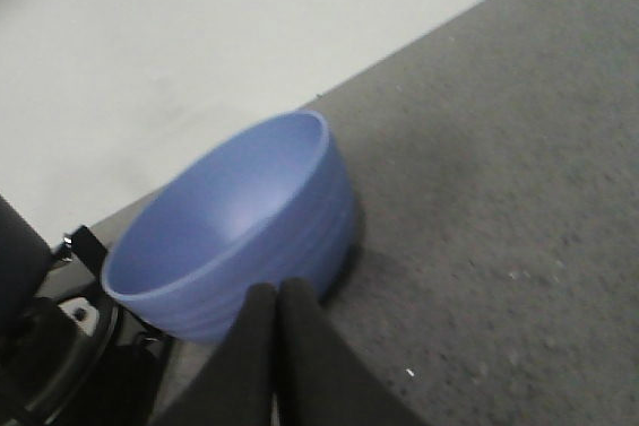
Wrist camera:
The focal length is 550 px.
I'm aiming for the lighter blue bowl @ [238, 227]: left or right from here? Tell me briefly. Left, that's it.
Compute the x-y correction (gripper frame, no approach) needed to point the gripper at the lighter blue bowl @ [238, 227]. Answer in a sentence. You'd move 0.026 metres to the left and 0.095 metres down.
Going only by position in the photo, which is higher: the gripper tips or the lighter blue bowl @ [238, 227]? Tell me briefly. In the photo, the lighter blue bowl @ [238, 227] appears higher than the gripper tips.
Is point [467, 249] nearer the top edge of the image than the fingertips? Yes.
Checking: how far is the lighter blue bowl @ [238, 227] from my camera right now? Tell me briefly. Looks like 0.372 metres.
